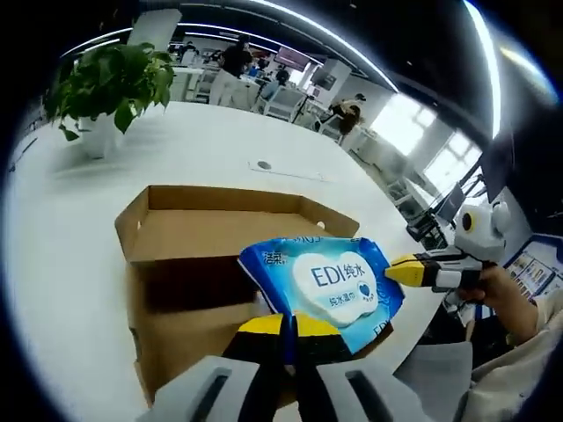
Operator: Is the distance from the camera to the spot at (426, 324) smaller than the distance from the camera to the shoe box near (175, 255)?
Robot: No.
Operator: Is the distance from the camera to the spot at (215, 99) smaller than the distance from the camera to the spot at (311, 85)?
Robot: Yes.
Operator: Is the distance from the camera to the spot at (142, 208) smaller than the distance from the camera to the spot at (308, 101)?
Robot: Yes.
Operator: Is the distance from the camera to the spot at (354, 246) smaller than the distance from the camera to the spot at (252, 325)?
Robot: No.
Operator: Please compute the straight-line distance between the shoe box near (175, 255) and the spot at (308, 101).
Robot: 153.1 inches.
